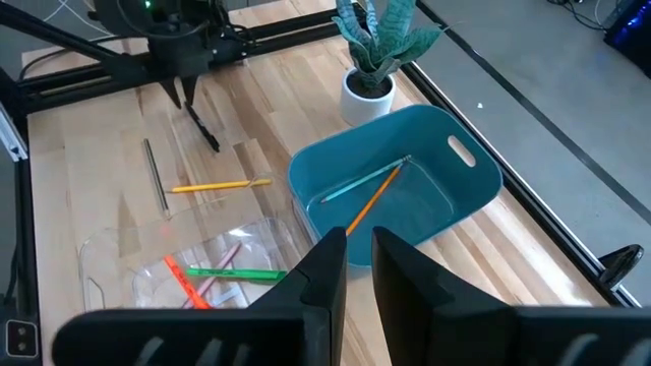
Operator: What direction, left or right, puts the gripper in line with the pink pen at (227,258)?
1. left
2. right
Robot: 1
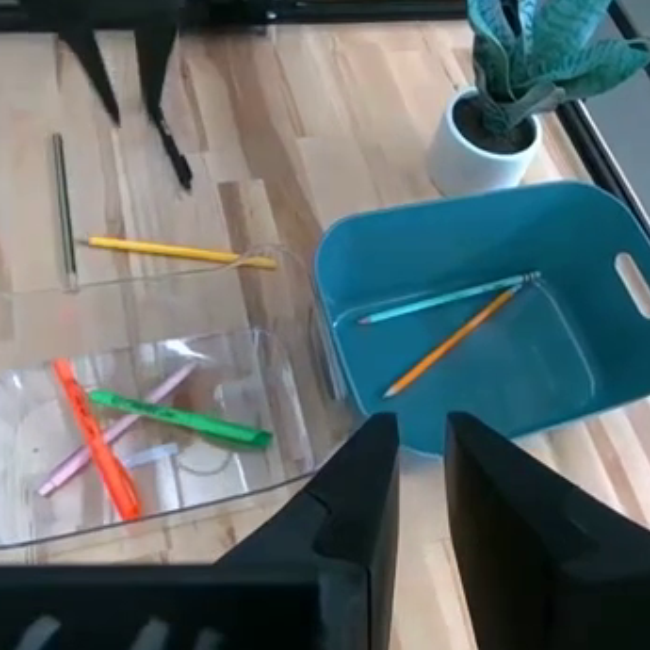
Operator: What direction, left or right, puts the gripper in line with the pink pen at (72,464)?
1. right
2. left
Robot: 2
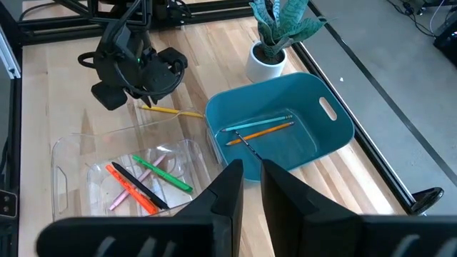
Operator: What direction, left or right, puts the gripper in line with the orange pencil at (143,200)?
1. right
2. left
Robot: 2
